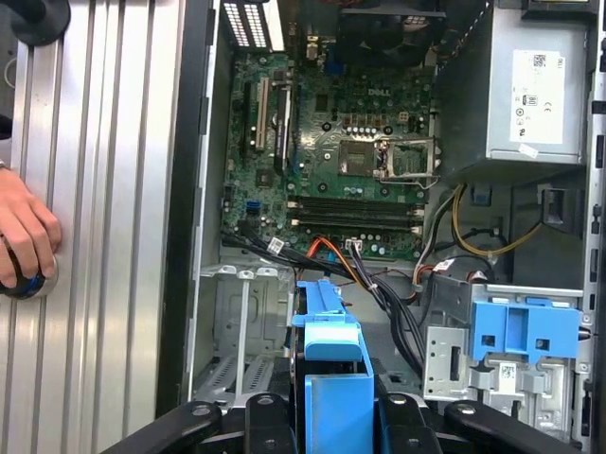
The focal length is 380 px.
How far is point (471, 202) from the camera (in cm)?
45.8
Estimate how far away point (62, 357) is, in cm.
48.3
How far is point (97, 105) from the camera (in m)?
0.490
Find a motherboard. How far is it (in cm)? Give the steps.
Position in the image: (331, 155)
Endpoints: (228, 144), (433, 165)
Size in the image = sqrt((433 - 228)^2 + (165 - 144)^2) = 206 px
Real size: about 24.5 cm
Depth = focal length * real size / size in the image = 380 * 24.5 / 206 = 45.2 cm
